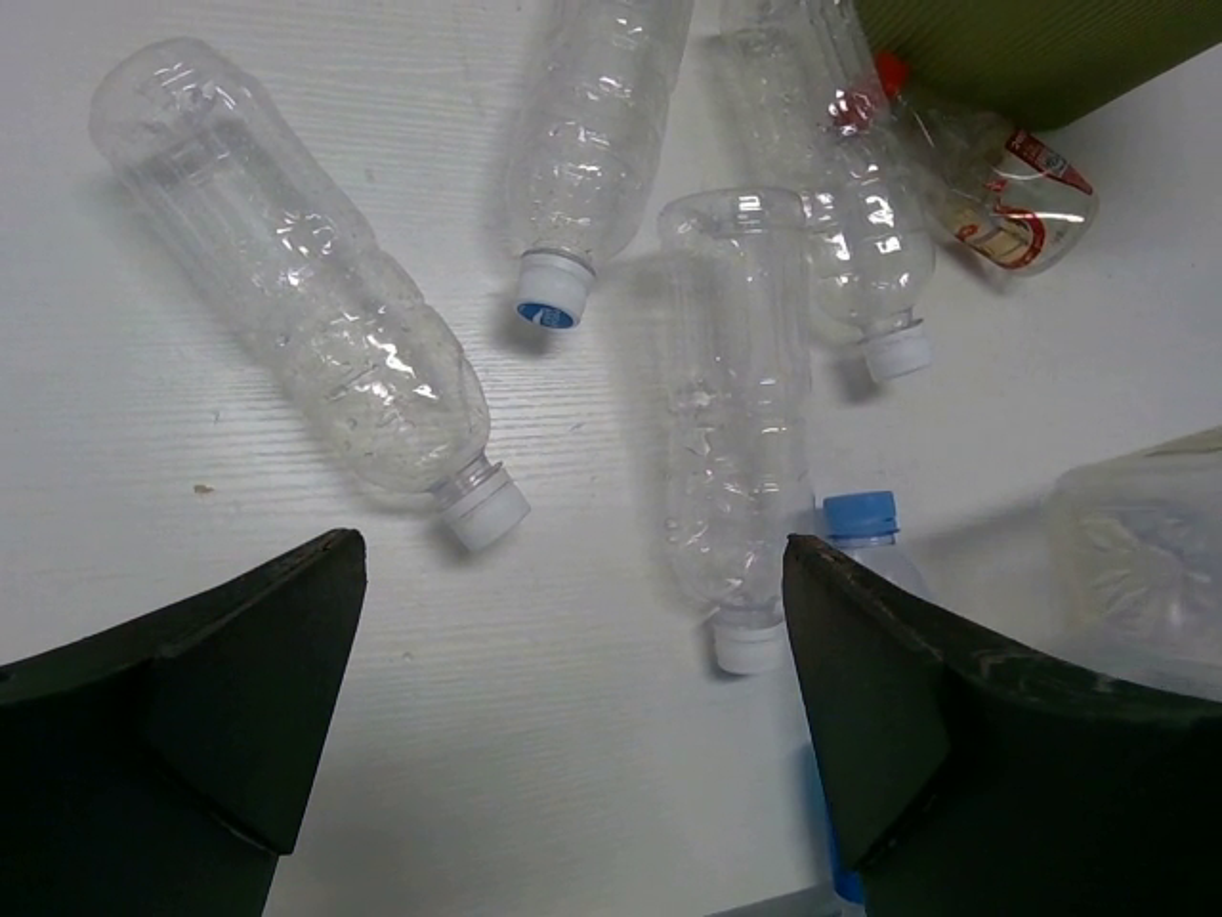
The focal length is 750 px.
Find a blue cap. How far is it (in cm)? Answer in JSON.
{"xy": [854, 514], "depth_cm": 34.2}
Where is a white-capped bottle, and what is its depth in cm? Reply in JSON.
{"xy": [736, 354], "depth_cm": 32.1}
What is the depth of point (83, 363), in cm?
28.5
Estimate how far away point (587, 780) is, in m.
0.33
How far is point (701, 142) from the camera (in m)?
0.39
